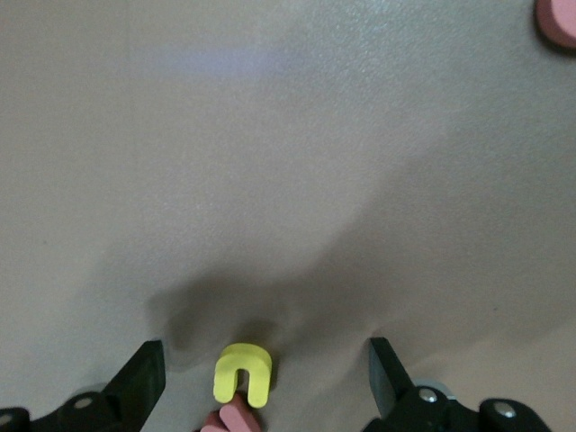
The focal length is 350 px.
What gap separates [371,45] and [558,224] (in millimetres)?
98

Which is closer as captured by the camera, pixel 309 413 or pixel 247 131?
pixel 247 131

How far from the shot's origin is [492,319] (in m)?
0.140

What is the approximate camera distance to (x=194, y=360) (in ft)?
0.495

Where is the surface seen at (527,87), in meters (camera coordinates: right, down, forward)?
(0.085, -0.047, 0.124)

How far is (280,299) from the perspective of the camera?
0.471ft

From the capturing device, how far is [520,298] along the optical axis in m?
0.137

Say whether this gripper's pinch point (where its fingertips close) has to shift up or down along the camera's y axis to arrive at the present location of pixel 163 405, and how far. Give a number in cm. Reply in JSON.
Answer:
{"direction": "down", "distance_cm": 2.5}

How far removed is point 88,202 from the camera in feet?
0.461

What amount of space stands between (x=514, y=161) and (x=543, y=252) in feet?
0.124

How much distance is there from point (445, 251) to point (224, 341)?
0.098m

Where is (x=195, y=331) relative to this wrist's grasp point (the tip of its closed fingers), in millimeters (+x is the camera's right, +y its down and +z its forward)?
(-29, -11, -15)

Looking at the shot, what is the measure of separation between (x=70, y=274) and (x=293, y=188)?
0.334ft

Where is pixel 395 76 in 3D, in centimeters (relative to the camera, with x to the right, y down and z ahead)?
(3.8, -5.1, 12.5)

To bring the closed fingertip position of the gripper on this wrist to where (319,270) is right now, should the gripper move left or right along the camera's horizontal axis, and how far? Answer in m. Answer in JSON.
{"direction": "right", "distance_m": 0.022}

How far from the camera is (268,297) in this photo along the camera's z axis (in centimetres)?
14.4

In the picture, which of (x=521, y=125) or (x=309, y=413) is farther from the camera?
(x=309, y=413)

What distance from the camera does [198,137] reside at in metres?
0.133

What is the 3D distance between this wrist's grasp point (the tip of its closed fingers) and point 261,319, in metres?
0.025

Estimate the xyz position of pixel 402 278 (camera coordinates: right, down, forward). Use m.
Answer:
(0.045, 0.024, 0.139)

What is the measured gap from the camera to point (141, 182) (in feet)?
0.452

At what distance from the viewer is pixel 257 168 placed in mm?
134

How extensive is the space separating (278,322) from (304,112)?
85 mm

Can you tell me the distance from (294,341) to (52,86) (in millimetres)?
140
